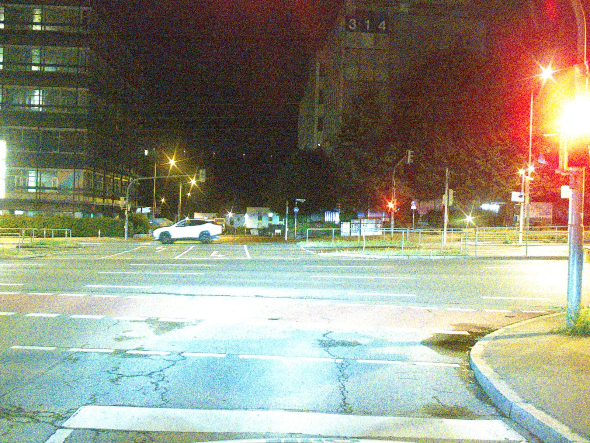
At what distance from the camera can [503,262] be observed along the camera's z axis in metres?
21.7

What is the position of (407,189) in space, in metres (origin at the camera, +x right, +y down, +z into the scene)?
(11.81, -3.19, 62.63)

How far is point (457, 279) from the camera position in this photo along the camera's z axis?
1662 cm

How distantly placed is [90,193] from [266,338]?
2119 inches

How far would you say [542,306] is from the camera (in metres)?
12.1

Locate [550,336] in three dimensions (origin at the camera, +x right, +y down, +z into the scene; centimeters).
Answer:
(361, 155, 850)

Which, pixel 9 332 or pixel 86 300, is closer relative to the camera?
pixel 9 332

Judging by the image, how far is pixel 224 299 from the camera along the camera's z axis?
39.2ft

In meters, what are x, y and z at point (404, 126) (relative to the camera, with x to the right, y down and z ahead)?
(10.42, -8.64, 56.92)

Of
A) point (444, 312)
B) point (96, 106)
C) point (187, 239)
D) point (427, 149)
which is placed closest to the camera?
point (444, 312)

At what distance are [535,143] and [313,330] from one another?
46.1 meters

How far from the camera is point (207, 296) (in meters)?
12.1

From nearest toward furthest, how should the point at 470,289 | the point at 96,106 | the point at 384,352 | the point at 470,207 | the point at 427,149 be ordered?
the point at 384,352, the point at 470,289, the point at 427,149, the point at 96,106, the point at 470,207

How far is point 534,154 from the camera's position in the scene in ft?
172

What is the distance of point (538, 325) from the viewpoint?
9.50 metres

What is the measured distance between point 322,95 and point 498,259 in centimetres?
5892

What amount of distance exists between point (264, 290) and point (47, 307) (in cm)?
488

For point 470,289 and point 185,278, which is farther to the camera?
point 185,278

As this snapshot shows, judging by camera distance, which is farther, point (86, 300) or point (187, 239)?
point (187, 239)

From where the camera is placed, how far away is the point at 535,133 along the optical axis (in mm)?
48993

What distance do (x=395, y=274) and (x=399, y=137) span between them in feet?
131

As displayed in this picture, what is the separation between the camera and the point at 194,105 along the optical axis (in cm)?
2763

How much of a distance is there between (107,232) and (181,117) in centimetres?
2781
